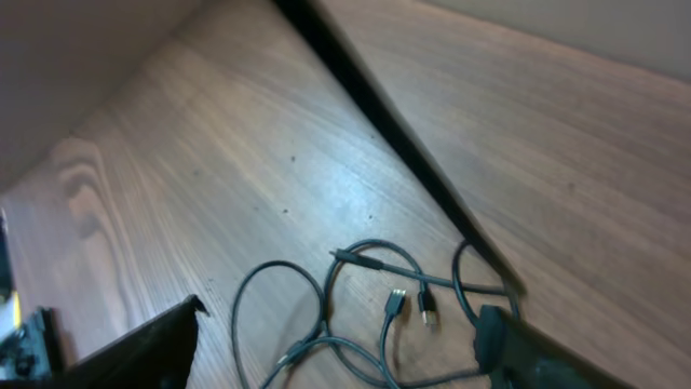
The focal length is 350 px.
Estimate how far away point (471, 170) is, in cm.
38.8
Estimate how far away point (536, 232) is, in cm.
33.6
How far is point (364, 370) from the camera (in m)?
0.337
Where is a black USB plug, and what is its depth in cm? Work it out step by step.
Position in the image: (425, 298)
Opposite edges: (424, 290), (431, 326)
Size in pixels = √((431 − 424)² + (326 − 290)²) = 37 px
Physical size ≈ 3.4 cm
Depth = focal length × physical size / size in pixels = 350 × 3.4 / 37 = 32.2 cm
